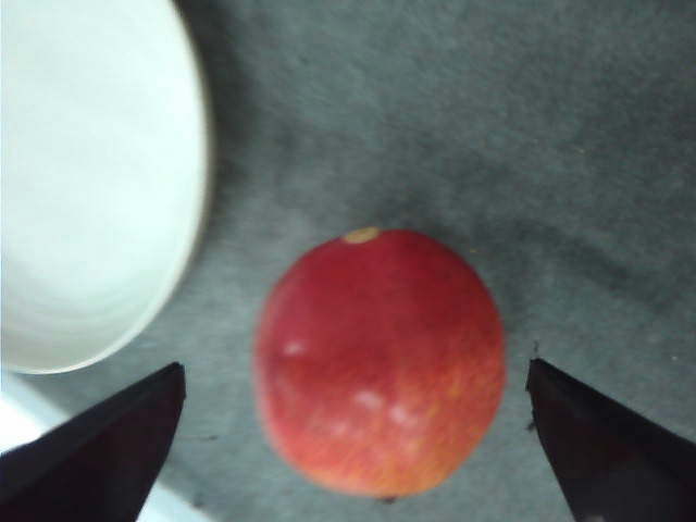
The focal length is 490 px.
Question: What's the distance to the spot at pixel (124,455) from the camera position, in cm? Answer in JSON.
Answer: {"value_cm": 9.1}

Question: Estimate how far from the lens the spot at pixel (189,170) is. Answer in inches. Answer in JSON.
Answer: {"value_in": 7.8}

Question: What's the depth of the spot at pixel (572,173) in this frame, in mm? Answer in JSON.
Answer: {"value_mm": 169}

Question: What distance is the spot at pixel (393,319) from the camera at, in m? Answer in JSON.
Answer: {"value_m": 0.127}

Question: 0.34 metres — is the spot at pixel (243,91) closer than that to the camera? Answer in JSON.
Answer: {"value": true}

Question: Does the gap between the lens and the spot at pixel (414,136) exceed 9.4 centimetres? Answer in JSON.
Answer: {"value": true}

